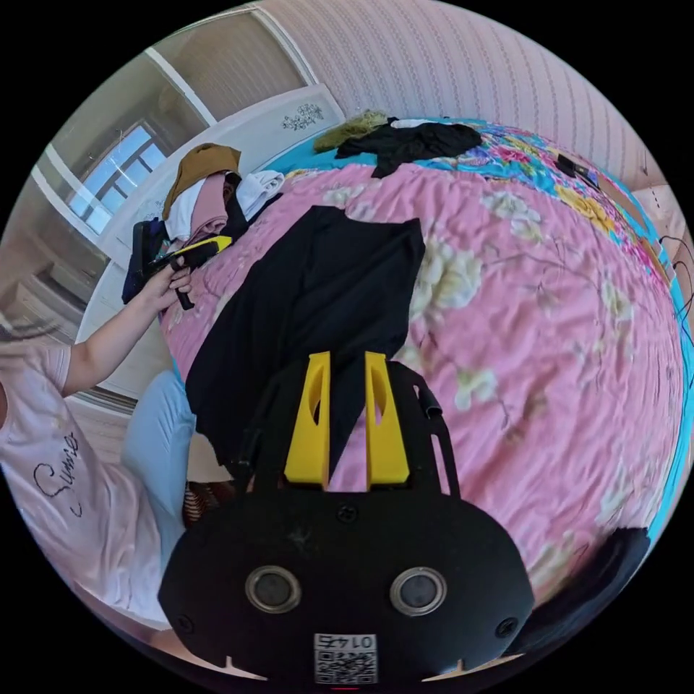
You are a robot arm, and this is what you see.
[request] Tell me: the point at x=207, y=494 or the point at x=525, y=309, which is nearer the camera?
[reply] the point at x=525, y=309
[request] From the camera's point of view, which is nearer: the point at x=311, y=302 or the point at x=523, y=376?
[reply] the point at x=523, y=376
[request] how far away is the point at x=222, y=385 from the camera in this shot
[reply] 0.482 m
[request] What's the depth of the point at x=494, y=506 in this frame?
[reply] 0.193 m
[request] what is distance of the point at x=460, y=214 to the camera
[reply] 0.409 m
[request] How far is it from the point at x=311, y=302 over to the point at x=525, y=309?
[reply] 0.435 m
